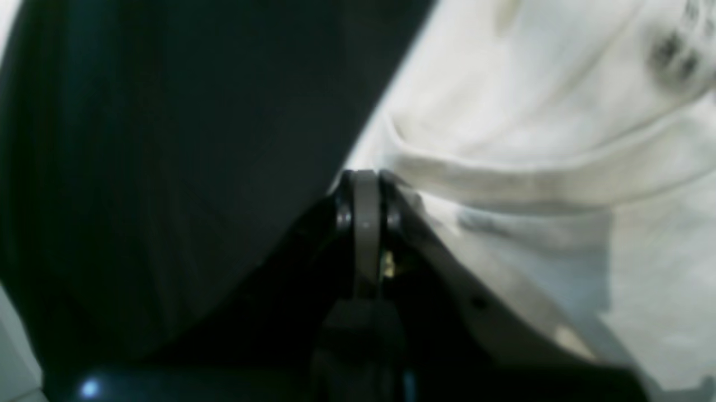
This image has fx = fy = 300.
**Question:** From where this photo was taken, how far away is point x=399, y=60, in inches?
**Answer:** Around 4.9 in.

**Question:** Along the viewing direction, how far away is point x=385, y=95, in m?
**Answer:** Estimated at 0.128 m.

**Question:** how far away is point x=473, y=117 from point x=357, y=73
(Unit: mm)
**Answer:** Around 52 mm.

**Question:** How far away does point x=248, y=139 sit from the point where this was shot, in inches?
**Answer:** Roughly 6.3 in from the viewpoint.

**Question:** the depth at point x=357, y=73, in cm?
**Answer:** The depth is 13.0 cm.

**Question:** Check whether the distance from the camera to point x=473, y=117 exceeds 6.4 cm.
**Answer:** yes

